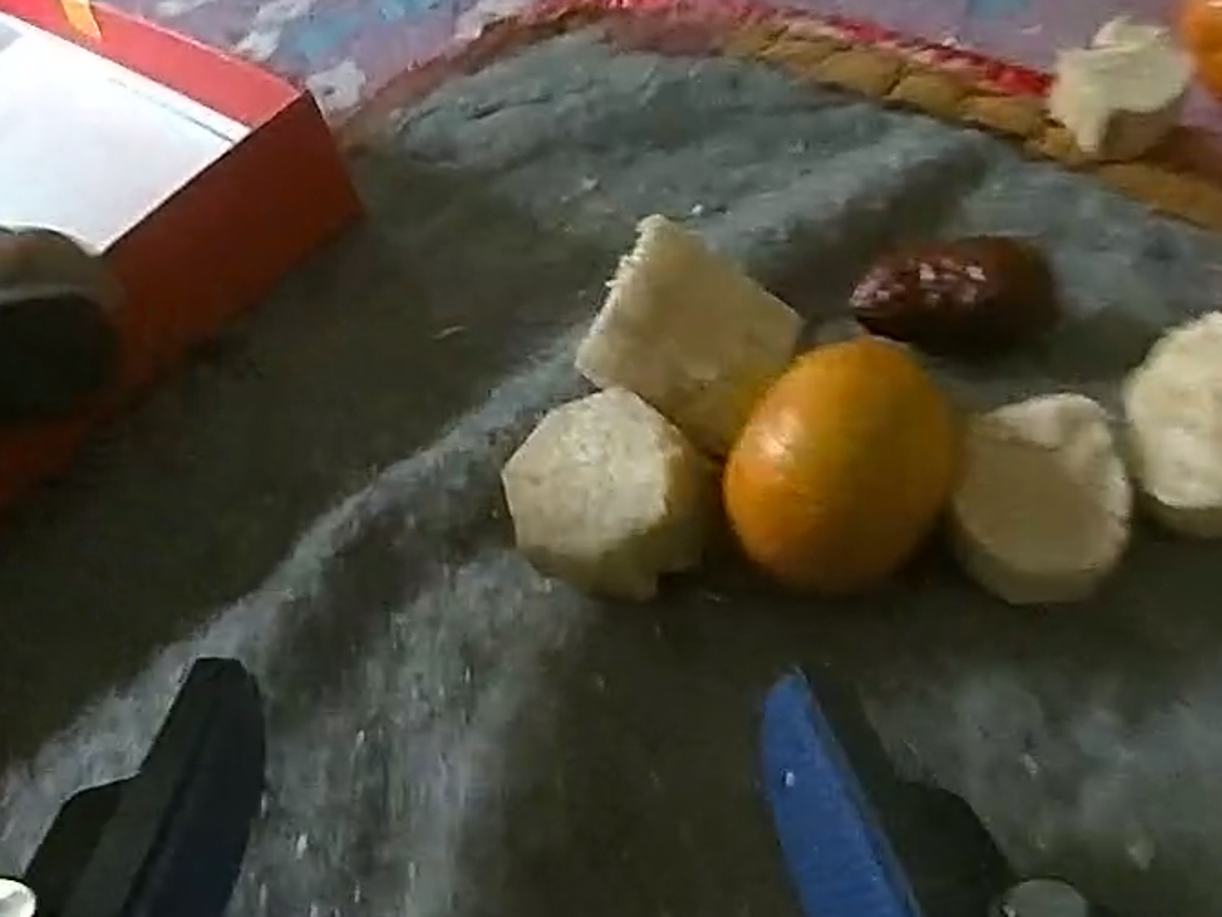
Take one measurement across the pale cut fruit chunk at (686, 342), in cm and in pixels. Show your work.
Actual size ≈ 2.3 cm
Endpoints: (650, 404), (732, 266)
Apparent size = √((732 − 650)² + (404 − 266)²) = 161 px
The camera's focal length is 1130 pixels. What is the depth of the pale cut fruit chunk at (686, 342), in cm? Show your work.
Distance = focal length × actual size / apparent size = 1130 × 2.3 / 161 = 16.1 cm
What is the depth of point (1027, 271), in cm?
15.6
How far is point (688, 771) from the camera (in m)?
0.138
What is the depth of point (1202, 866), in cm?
10.9
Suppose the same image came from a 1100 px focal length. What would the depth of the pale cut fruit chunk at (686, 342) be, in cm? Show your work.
Distance = focal length × actual size / apparent size = 1100 × 2.3 / 161 = 15.7 cm
